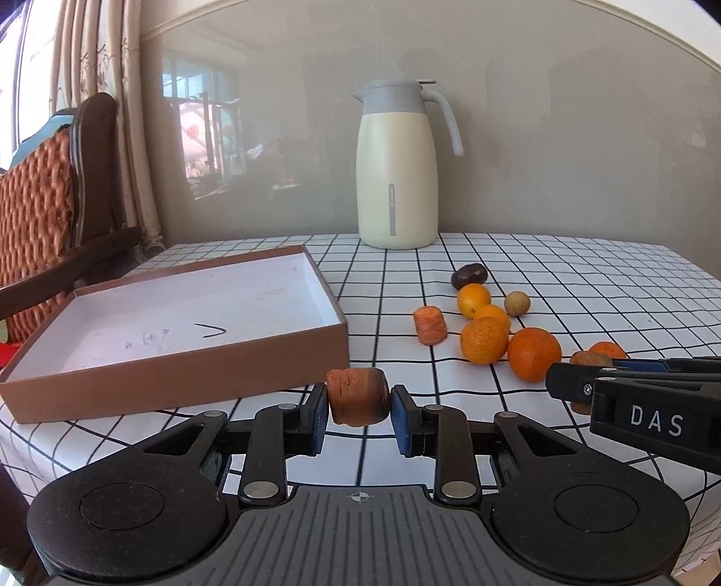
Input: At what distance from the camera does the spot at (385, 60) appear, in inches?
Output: Roughly 19.1 inches
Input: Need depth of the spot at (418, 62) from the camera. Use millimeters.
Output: Roughly 481 millimeters
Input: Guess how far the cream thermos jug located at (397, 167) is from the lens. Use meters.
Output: Roughly 0.451 meters
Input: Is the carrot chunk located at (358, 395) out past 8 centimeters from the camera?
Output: Yes
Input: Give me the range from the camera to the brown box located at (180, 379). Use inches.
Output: Roughly 8.1 inches
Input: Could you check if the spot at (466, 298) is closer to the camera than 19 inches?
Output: Yes
